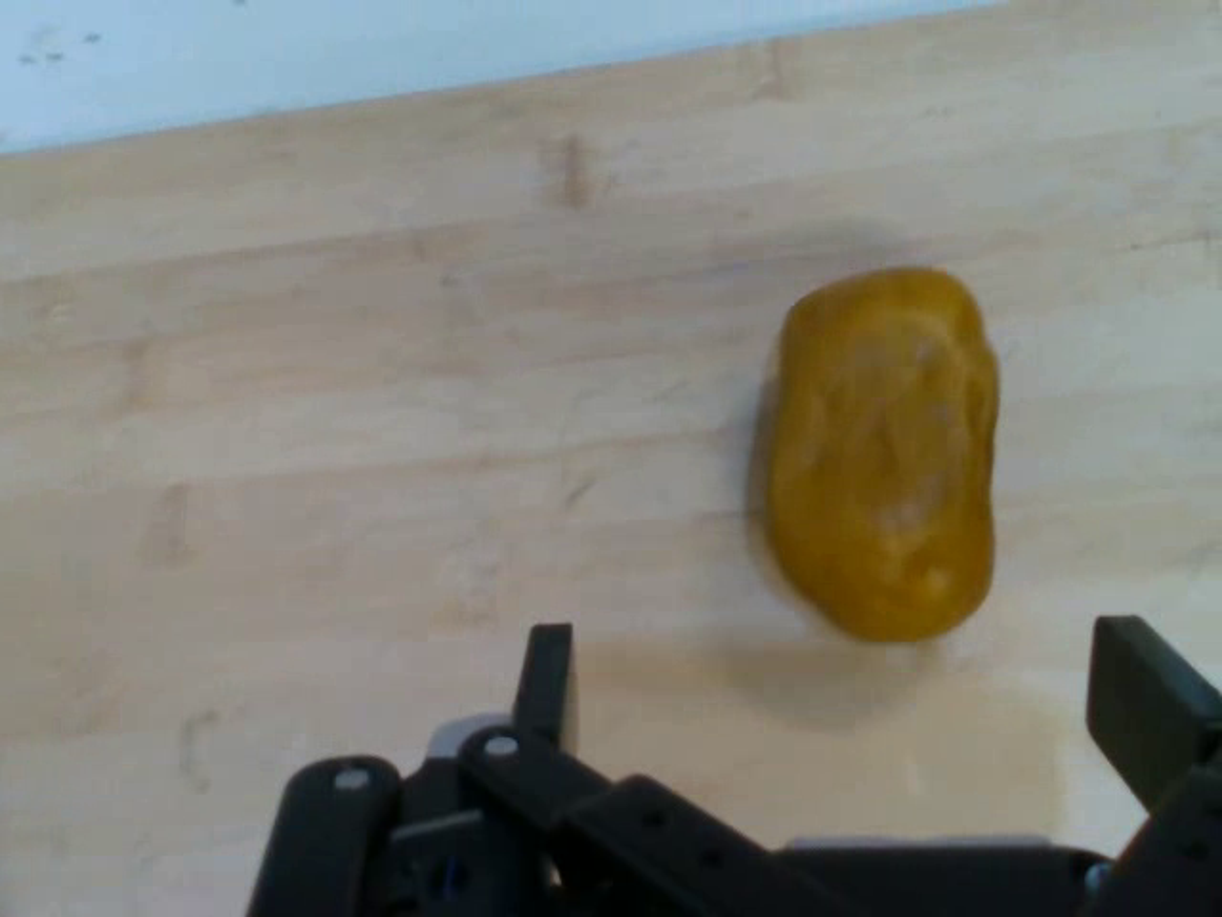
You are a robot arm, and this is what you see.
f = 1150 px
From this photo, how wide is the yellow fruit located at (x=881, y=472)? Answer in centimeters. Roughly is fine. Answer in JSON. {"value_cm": 5}
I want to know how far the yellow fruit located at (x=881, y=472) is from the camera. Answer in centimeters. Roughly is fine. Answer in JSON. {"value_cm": 28}
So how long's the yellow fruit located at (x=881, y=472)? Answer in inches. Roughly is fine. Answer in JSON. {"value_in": 4}
